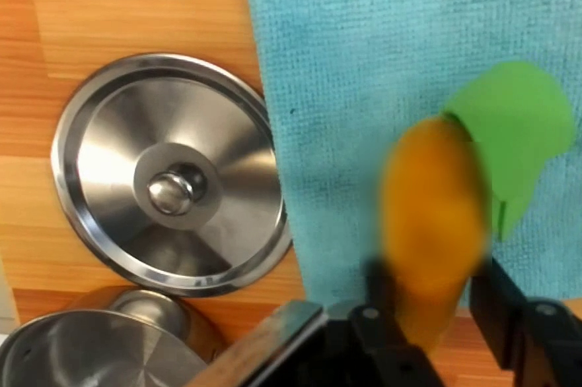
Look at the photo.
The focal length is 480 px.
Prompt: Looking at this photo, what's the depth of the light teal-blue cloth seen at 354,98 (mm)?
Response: Around 171 millimeters.

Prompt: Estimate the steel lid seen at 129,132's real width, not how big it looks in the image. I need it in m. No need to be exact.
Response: Probably around 0.09 meters.

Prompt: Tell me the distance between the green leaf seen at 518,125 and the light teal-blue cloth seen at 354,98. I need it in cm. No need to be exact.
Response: I'd say 6 centimeters.

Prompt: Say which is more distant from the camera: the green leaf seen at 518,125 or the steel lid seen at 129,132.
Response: The steel lid is deeper.

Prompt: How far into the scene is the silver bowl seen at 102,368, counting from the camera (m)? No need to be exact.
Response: It's 0.22 meters away.

